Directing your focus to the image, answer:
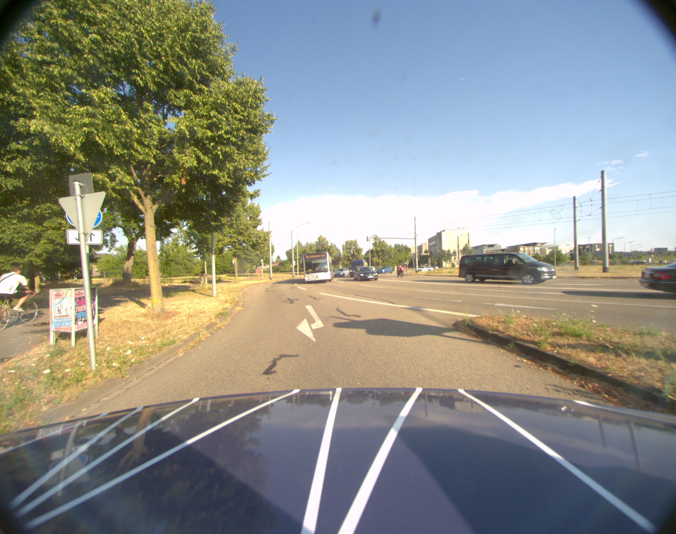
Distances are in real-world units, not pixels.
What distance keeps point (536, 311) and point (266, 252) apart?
157 feet

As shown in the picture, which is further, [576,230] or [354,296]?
[576,230]

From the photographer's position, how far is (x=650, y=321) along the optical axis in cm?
580

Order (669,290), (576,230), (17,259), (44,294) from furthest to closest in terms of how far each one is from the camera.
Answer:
(576,230) → (44,294) → (17,259) → (669,290)

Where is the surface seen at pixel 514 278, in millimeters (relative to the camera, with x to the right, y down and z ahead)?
(10422, 548, 14150)

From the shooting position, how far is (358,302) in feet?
33.6

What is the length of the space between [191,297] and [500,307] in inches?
624

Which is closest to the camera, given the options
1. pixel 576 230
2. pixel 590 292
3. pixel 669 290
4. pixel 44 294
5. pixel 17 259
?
pixel 669 290

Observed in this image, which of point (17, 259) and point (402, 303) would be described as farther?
point (17, 259)

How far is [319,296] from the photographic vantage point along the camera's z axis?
44.5ft

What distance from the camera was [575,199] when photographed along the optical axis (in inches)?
1083

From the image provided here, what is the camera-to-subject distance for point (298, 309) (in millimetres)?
9560

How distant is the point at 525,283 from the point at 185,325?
17.6m

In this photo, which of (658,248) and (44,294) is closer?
(44,294)

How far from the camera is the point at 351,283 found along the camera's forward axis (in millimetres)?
20706

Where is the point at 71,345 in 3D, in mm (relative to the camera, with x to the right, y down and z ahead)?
(-6246, 1768, 5530)

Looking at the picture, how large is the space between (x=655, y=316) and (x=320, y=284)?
18891mm

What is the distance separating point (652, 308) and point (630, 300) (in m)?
1.27

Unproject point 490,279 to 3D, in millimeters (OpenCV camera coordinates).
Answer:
(9835, 645, 15482)

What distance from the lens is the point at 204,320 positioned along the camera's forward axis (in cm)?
773

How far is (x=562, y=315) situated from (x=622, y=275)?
4473mm

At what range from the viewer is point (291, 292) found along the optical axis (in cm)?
1631

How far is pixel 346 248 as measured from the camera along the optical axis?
63196 millimetres
